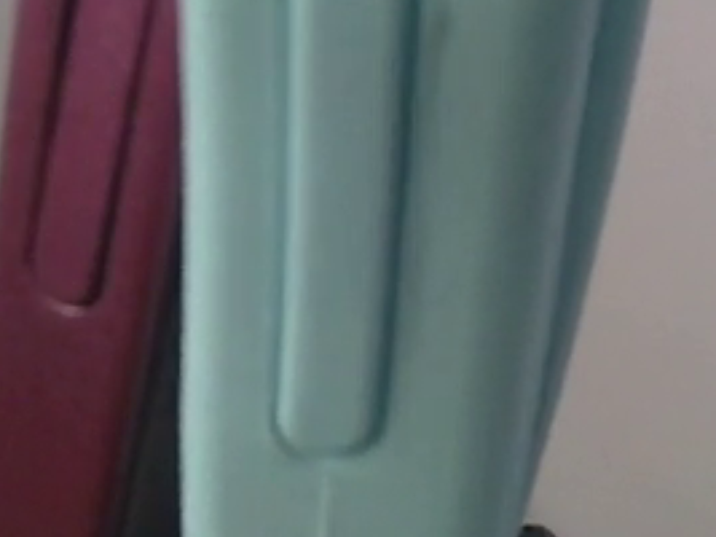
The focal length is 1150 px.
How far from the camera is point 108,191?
0.06 meters

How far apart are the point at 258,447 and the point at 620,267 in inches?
22.58

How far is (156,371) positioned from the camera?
0.07 m

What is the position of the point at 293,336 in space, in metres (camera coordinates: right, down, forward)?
(-0.003, 0.003, 0.053)

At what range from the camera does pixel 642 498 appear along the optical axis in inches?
25.41

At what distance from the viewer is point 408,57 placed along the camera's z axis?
0.155ft

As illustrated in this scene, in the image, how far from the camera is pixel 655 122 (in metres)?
0.55

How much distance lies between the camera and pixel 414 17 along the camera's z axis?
0.153ft

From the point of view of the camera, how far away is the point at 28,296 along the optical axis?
65mm

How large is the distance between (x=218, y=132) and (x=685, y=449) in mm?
585

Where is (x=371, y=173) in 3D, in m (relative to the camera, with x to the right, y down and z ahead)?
(0.001, -0.004, 0.049)

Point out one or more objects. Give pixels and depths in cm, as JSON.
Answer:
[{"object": "case", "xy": [384, 157], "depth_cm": 4.9}]

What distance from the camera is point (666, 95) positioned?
0.54 m

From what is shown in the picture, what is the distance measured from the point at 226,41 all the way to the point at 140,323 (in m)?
0.02
